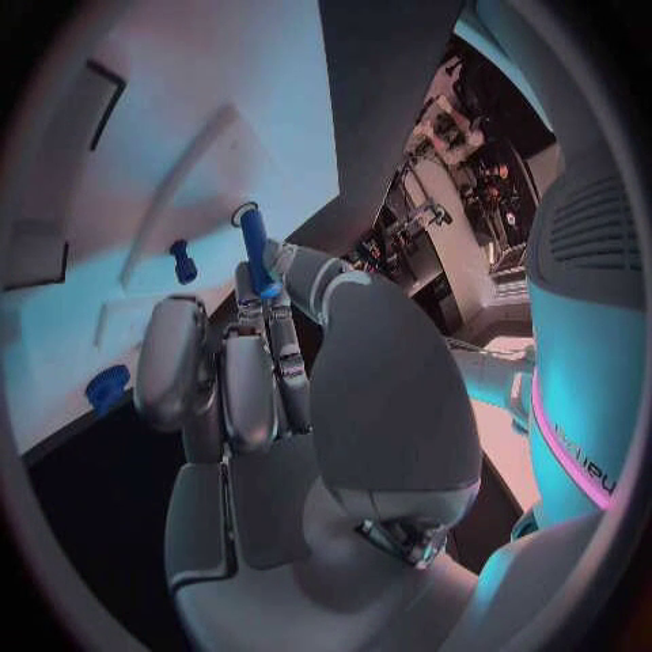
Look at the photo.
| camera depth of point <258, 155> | 0.09 m |
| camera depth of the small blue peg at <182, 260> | 0.09 m |
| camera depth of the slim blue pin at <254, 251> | 0.12 m |
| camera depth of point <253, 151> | 0.08 m |
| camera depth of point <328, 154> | 0.13 m |
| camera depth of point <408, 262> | 1.26 m |
